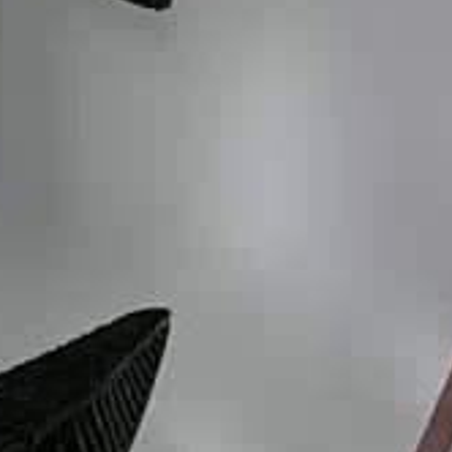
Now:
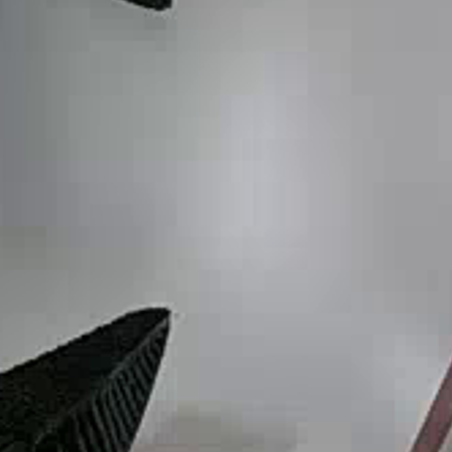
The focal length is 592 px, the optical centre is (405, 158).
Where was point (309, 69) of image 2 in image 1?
[293, 29]
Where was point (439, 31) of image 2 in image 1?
out of view
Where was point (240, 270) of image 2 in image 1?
[228, 250]
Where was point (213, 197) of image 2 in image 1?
[193, 169]
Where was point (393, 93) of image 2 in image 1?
[388, 59]
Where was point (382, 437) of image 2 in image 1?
[390, 426]
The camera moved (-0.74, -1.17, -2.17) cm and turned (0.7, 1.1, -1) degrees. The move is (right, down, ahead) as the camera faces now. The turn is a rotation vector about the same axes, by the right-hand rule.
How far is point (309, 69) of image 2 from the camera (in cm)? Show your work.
Same point in image 1: (293, 29)
Lens distortion: small
Without the rotation = (293, 29) rotated by (-0.7, -1.1, 1) degrees = (284, 34)
Disparity in y = 34 - 69 = -35 px
Pixels from centre = 34 - 158 = -124 px
Depth = (focal length * move down - pixels from centre * move ahead) / disparity = (592 * (-1.17) - (-124) * (-2.17)) / (-35) = (-692.64 - 269.08) / (-35) = -961.72 / (-35) = 27.5 cm
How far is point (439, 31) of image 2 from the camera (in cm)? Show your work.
Same point in image 1: out of view, so can't triangulate
Depth by eye ~ 33.3 cm
